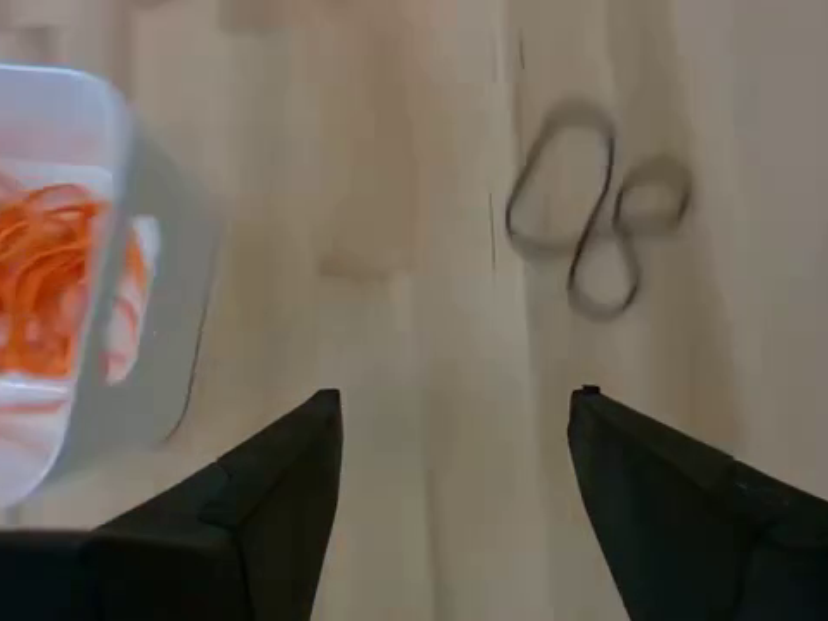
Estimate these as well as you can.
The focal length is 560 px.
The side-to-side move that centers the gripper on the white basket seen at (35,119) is 6.1 inches to the left.
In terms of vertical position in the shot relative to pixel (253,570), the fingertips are further up.
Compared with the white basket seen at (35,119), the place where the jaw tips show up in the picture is lower.
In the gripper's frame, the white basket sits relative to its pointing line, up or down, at 2.1 inches up.
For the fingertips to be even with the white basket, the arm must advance 5.1 inches.
